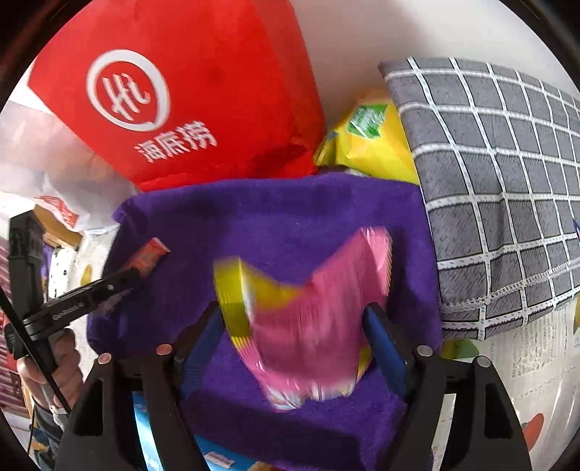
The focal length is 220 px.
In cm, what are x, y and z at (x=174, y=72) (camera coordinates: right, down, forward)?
(-7.5, -10.8, 9.1)

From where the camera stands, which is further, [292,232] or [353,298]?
[292,232]

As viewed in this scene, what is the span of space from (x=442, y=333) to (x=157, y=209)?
11.72 inches

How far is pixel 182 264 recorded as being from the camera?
20.8cm

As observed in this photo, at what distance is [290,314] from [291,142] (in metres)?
0.121

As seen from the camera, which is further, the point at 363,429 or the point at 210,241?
the point at 210,241

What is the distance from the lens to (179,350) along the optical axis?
6.6cm

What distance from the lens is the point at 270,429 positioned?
4.94 inches

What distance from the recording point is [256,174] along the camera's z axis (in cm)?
18.5

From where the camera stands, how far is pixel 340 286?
0.101m

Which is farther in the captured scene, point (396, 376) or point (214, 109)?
point (214, 109)

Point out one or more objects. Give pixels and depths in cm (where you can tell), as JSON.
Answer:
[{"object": "grey checked cloth", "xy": [500, 181]}, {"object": "yellow snack bag", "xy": [369, 140], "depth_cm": 15.5}, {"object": "pink bar", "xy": [145, 257], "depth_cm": 21.1}]

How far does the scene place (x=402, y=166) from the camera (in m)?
0.146

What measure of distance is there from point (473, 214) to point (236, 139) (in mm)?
175

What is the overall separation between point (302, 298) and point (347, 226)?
0.083m

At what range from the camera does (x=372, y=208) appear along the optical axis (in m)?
0.155

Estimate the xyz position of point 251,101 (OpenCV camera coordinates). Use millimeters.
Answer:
(-27, -92, 118)

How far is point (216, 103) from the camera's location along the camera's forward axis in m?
0.118
